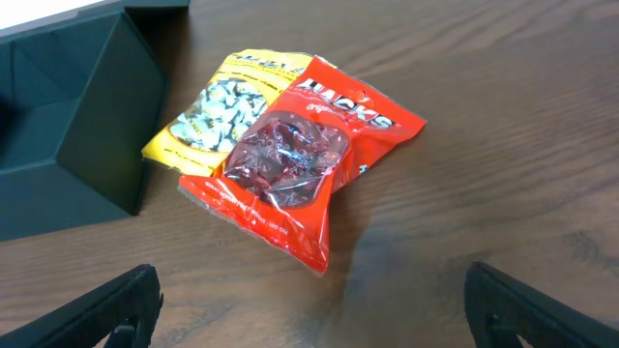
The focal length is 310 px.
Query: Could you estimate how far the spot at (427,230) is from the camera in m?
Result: 0.198
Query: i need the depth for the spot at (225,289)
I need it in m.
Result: 0.203
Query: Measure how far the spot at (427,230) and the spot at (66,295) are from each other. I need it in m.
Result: 0.257
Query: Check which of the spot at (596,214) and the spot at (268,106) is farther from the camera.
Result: spot at (268,106)
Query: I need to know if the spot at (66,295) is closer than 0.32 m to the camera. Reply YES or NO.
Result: YES.
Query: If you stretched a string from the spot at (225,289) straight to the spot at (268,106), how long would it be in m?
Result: 0.144
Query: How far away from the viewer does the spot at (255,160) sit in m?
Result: 0.207
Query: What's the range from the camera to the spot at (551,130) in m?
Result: 0.219
